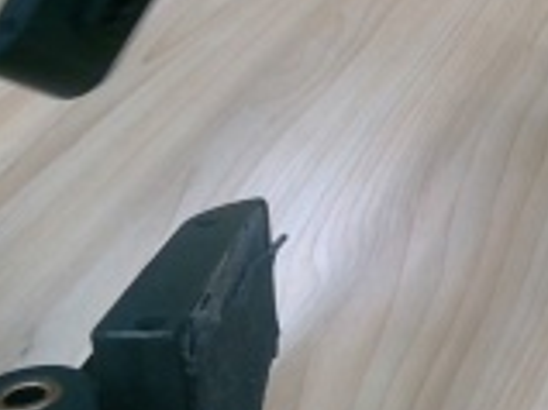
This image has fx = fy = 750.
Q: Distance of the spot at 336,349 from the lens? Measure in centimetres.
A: 29.0
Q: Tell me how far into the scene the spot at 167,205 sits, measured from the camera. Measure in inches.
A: 13.4
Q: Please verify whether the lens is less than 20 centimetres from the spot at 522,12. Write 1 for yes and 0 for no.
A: 0
